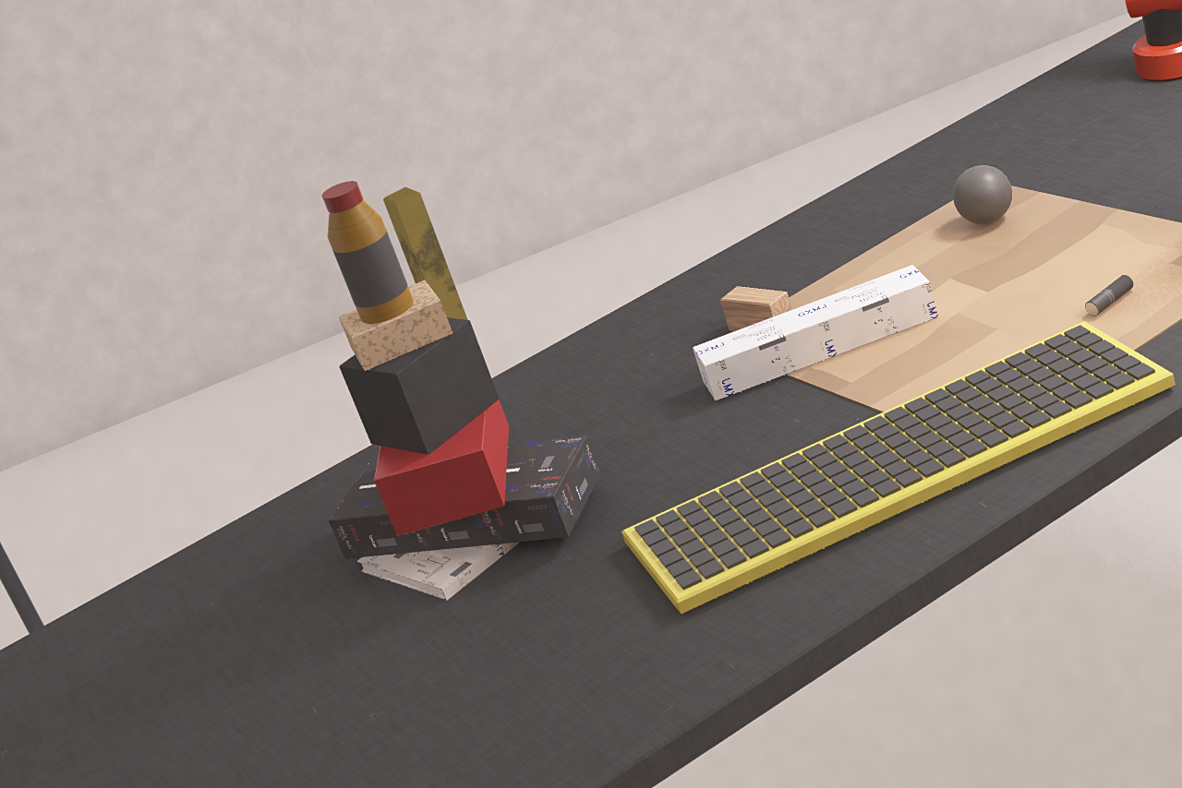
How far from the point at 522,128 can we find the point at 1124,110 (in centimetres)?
265.3

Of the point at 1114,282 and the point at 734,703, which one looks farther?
the point at 1114,282

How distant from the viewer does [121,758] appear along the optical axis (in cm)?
153.4

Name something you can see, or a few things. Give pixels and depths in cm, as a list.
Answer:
- box (815, 332): 173.8 cm

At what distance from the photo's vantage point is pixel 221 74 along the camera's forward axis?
433.3 cm

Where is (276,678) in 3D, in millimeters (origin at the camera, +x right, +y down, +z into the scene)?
(-253, 229, 1567)

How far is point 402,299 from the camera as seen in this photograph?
1.566 metres

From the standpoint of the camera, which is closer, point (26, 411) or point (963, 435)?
point (963, 435)

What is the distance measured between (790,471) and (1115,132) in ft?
2.154

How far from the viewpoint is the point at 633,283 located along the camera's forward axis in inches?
171.75

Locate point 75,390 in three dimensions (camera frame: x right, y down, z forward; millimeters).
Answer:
(-1194, -7, 4508)

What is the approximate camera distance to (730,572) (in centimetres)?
147.0

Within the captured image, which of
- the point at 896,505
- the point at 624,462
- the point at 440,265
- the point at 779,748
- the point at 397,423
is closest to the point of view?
the point at 896,505

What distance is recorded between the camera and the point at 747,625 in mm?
1431

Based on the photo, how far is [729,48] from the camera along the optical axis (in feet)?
15.218

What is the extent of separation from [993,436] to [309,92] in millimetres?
3119

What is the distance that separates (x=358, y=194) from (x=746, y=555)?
415 millimetres

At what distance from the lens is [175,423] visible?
446.0cm
